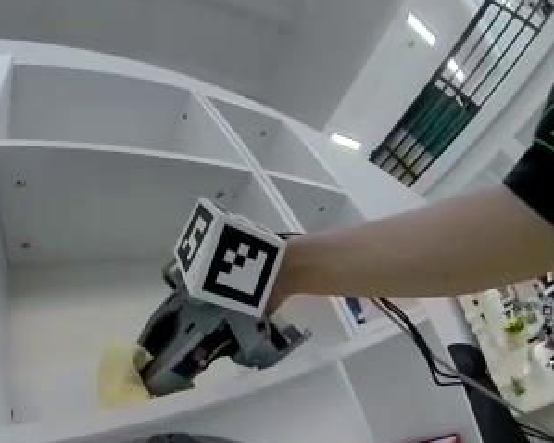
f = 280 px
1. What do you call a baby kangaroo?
A joey
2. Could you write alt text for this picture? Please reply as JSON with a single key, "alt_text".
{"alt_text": "A person's arm holds a grey gripper topped with a black-and-white marker cube, reaching toward a pale yellow object in a white shelving unit."}
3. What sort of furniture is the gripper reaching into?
It is reaching into a white shelving unit with several open compartments.
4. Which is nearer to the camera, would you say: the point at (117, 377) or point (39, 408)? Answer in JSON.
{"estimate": "point at (117, 377)"}
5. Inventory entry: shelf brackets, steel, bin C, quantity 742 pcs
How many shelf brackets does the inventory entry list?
The entry lists 742 pcs of steel shelf brackets.
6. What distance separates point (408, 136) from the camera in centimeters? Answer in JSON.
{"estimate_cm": 433.8}
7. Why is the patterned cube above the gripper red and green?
The cube isn't red and green; it is white with black square patterns on it.
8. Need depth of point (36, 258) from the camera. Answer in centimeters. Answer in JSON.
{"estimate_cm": 34.6}
